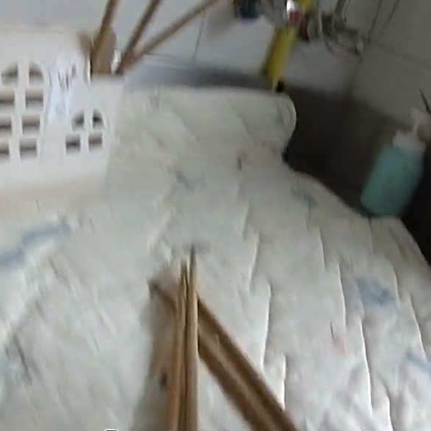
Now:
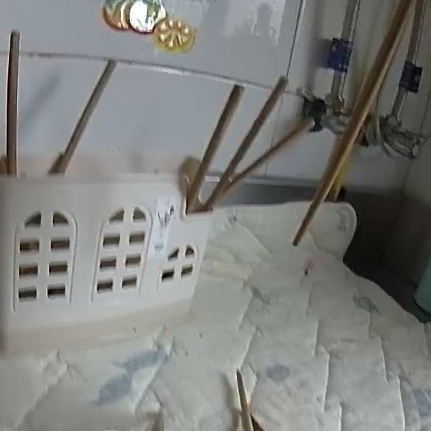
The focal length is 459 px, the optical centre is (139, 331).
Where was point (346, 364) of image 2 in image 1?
[278, 247]
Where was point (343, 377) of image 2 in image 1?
[273, 259]
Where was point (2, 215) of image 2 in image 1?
out of view
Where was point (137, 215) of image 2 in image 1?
[33, 73]
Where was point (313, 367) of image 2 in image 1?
[239, 247]
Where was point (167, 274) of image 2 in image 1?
[71, 144]
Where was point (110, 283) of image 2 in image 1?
[6, 150]
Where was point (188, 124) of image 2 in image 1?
hidden
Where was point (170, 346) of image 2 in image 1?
[75, 220]
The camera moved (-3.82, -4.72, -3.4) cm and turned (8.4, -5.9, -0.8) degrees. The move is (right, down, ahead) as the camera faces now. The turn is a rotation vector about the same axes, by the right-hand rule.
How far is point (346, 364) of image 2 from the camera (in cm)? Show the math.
In image 1: (278, 247)
Lens distortion: too large to triangulate
Depth by eye ≈ 40.5 cm
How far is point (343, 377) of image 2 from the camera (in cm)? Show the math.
In image 1: (273, 259)
Lens distortion: too large to triangulate
Depth by eye ≈ 38.7 cm
